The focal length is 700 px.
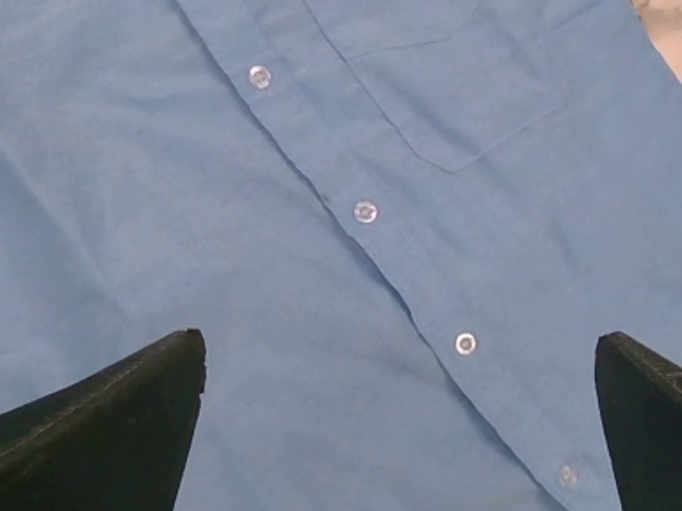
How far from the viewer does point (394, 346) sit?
0.350 meters

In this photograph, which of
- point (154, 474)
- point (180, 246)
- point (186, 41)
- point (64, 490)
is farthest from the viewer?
point (186, 41)

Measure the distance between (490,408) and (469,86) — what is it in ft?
0.580

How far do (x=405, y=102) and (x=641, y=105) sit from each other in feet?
0.492

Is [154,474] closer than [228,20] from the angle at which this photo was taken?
Yes

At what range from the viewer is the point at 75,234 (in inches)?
12.51

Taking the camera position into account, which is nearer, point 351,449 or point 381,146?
point 351,449

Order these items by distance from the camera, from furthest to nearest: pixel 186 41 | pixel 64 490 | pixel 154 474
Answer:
pixel 186 41 → pixel 154 474 → pixel 64 490

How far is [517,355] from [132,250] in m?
0.196

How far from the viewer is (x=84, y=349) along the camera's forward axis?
1.049 feet

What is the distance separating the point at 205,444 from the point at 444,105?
0.698ft

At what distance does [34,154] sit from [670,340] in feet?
1.116

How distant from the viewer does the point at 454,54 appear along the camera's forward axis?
1.272 feet

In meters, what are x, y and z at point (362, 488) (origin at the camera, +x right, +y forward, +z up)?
(0.011, 0.336, -0.112)

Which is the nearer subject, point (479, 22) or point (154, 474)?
point (154, 474)

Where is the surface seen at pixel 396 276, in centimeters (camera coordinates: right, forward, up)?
(2.9, 35.6, -1.1)

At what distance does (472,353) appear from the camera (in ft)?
1.165

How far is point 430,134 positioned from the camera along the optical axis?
0.377m

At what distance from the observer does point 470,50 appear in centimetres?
39.0

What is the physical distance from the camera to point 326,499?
332 millimetres

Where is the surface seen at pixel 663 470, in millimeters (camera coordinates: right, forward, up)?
(50, 103, -34)

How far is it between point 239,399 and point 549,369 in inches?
6.32

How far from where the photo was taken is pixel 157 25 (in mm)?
363
